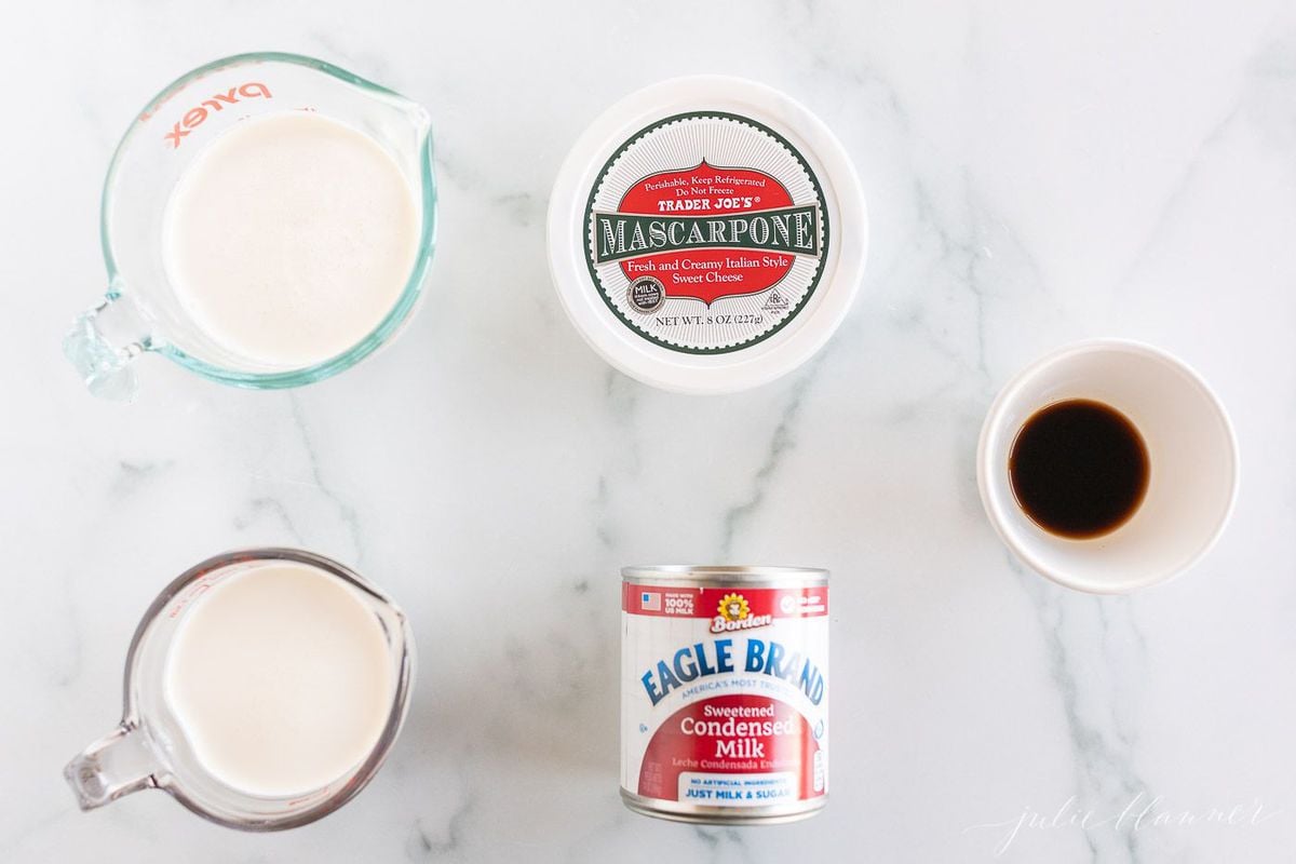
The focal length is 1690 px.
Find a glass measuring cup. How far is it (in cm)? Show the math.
Pixel: (154, 181)
Endpoints: (79, 374), (359, 78)
Size in the image = √((359 - 79)² + (374 - 78)²) = 407 px
Physical size ≈ 13.9 cm
Distance from the camera = focal length × physical size / size in the image = 1690 × 13.9 / 407 = 57.7 cm
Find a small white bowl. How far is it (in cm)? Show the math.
Pixel: (1171, 456)
Endpoints: (1054, 352), (1180, 570)
Size in the image = √((1180 - 1054)² + (570 - 352)²) = 252 px
Physical size ≈ 8.5 cm
Distance from the camera = focal length × physical size / size in the image = 1690 × 8.5 / 252 = 57.0 cm
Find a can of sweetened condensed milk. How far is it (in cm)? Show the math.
Pixel: (725, 693)
Endpoints: (719, 566), (727, 823)
Size in the image = √((727 - 719)² + (823 - 566)²) = 257 px
Physical size ≈ 8.3 cm
Distance from the camera = focal length × physical size / size in the image = 1690 × 8.3 / 257 = 54.6 cm
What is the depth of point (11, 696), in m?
0.617
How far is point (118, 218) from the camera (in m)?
0.574
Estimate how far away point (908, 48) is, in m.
0.620
